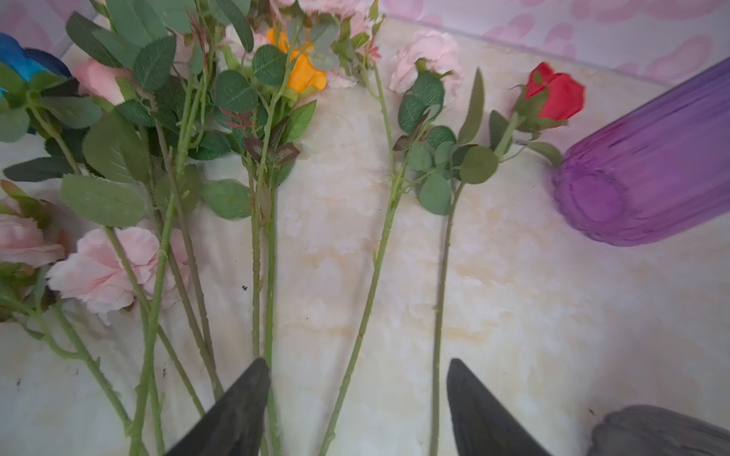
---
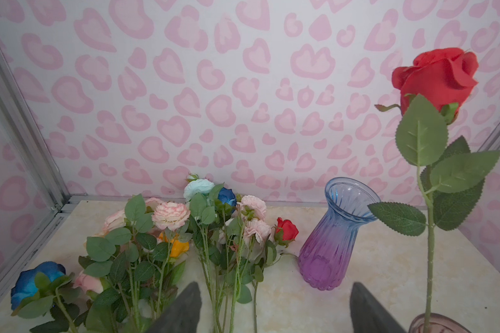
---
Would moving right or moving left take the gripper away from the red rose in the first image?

Left.

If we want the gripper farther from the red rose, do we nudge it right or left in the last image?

Left.

